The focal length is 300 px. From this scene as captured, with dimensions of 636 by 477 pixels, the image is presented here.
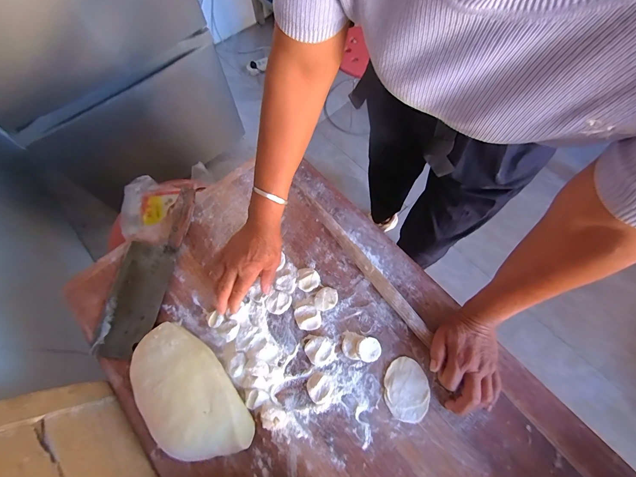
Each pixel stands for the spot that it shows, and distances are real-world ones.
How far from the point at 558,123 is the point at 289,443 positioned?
47.7 cm

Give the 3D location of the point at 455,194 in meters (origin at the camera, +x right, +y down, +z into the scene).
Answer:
(0.268, -0.084, 0.577)

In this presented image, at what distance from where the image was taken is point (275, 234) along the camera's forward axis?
0.45m

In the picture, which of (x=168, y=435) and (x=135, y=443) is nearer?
(x=168, y=435)

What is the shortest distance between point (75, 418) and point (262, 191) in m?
0.38

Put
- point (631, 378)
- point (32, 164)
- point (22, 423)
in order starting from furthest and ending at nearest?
point (32, 164)
point (631, 378)
point (22, 423)

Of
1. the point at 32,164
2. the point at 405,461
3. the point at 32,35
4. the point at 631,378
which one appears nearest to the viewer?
the point at 405,461

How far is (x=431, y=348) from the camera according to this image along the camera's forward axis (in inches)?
17.22

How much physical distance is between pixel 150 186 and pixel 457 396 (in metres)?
0.72

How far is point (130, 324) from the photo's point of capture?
48.0cm

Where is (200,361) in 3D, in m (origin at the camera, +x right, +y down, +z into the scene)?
(-0.167, 0.176, 0.429)

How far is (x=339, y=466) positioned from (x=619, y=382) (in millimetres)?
1126

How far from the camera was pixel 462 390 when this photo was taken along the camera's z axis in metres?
0.41

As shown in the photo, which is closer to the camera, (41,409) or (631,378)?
(41,409)

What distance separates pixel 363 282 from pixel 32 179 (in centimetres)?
141.1

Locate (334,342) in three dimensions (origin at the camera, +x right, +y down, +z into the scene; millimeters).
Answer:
(27, 163, 465)

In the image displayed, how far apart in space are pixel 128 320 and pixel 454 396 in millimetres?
509

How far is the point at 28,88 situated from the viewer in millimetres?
763

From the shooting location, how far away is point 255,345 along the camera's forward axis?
1.515 ft

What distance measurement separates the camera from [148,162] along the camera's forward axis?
111.4 cm

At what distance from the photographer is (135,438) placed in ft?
1.43

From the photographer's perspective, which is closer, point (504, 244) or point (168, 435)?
point (168, 435)

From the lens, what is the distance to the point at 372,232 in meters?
0.54
